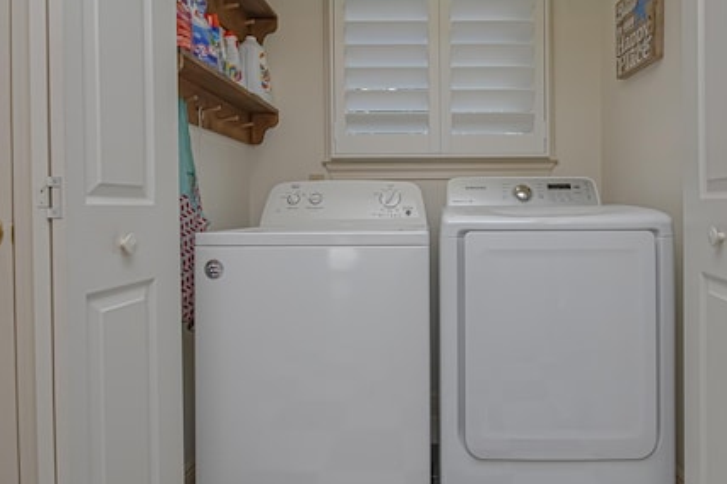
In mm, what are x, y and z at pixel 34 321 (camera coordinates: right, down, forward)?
(-594, 143, 1097)

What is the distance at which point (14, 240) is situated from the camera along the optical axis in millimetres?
1140

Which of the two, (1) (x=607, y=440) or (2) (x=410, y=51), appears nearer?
(1) (x=607, y=440)

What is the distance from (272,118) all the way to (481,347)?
1.38m

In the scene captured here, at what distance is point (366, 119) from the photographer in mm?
2371

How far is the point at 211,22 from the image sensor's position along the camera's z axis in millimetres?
1808

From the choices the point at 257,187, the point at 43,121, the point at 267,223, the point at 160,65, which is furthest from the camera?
the point at 257,187

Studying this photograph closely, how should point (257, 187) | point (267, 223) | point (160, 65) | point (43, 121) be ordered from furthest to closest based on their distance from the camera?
point (257, 187) > point (267, 223) > point (160, 65) > point (43, 121)

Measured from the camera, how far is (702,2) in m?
1.22

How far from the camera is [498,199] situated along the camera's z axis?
2.08 m

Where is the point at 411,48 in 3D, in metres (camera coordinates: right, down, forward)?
(0.21, -0.82, 2.31)

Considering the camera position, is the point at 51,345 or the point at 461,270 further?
the point at 461,270

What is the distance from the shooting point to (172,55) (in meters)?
1.47

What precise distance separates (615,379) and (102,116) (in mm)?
1440

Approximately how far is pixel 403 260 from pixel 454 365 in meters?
0.34

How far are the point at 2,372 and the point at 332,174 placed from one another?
150cm

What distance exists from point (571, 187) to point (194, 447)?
1.59m

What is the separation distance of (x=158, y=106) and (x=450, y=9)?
4.58 ft

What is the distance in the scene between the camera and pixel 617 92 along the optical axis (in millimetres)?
2124

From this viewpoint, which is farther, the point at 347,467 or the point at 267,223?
the point at 267,223

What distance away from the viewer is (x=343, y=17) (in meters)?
2.33

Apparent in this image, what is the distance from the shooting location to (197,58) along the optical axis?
165cm

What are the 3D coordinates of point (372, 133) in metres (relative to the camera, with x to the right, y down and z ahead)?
(0.05, -0.47, 2.37)
